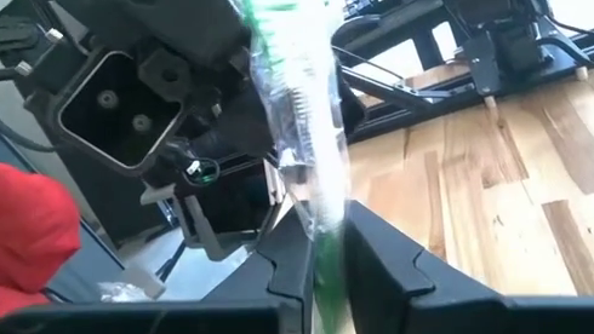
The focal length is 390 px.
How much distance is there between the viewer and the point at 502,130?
47.0 cm

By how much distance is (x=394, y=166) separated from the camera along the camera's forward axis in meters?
0.520

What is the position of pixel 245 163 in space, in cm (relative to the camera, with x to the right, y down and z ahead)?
(-9.6, -0.6, 73.0)

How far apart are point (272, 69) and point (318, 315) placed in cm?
5.5

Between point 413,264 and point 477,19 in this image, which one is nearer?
point 413,264

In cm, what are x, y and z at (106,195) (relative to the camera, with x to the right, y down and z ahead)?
(-130.4, 19.3, 266.8)

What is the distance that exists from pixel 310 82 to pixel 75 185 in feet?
9.742

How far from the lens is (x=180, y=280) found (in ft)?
6.924

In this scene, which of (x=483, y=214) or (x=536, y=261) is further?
(x=483, y=214)

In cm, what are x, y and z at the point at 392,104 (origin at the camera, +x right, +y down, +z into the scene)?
(15.1, -10.0, 62.3)

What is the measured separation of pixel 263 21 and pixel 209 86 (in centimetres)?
9.4

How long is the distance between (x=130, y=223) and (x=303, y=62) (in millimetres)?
2962

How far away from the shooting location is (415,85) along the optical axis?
0.663 metres

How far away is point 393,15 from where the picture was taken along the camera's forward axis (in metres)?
0.865

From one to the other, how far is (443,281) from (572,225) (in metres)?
0.335

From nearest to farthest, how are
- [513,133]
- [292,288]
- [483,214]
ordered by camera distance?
[292,288]
[483,214]
[513,133]

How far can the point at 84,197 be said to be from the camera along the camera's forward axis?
105.46 inches

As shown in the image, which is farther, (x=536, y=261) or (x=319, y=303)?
(x=536, y=261)

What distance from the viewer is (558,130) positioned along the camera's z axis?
425mm

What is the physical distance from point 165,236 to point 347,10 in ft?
7.014

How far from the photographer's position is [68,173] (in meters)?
2.617

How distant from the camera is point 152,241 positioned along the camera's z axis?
2.686 meters

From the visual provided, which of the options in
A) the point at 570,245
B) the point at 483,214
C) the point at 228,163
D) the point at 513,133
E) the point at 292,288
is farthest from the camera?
the point at 228,163
